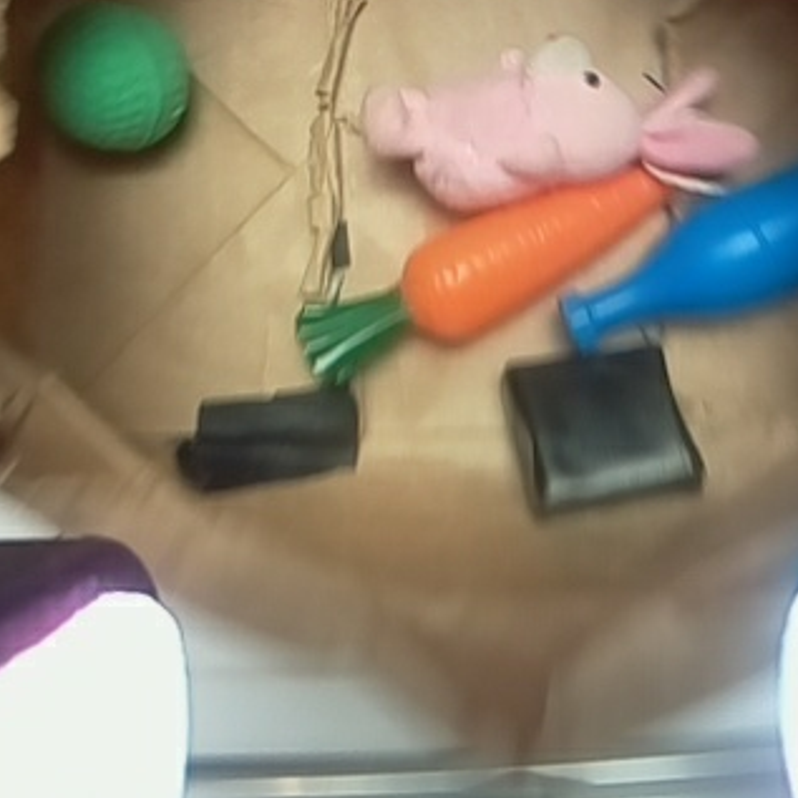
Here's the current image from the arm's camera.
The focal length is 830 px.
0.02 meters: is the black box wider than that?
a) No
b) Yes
b) Yes
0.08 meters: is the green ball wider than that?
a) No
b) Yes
a) No
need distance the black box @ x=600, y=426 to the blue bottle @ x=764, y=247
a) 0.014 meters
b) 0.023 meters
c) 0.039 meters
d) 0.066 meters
d) 0.066 meters
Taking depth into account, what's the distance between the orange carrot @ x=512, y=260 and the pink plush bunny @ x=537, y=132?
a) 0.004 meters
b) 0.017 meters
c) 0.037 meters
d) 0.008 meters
c) 0.037 meters
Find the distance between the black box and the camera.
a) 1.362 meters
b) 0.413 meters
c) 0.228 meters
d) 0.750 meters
c) 0.228 meters
